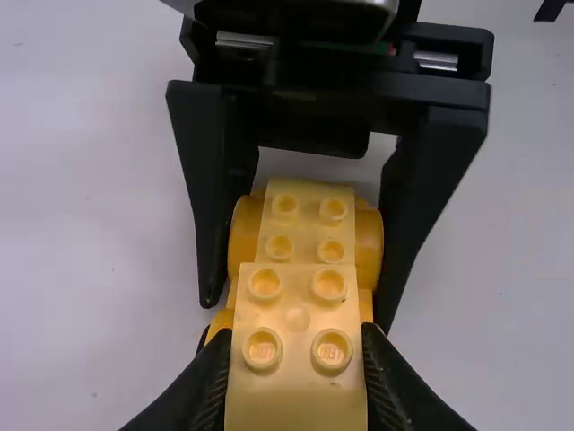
Q: how much deeper in the frame is point (21, 48) than point (369, 98)
(in centimeters) No need to be exact.
A: 14 centimeters
Q: From the camera's point of view, which is nearer: point (19, 294) or the yellow block at (296, 389)?
A: the yellow block at (296, 389)
Q: Could you estimate how far point (557, 182) is from the camera, in centimeters? No need to be exact.
A: 19 centimeters
Q: Can you tell if point (350, 225) is closer to the camera than point (116, 119)? Reply YES or NO.
A: YES
Q: how far apart point (557, 182) and the yellow block at (296, 389)
(in centimeters) No need to be exact.
A: 20 centimeters
Q: How far into the scene is point (242, 202), counting from the camera, in centimeters? No need to be exact.
A: 13 centimeters
Q: Estimate the distance that separates point (21, 48) and point (116, 119). (in centimeters) No need to be exact.
A: 11 centimeters
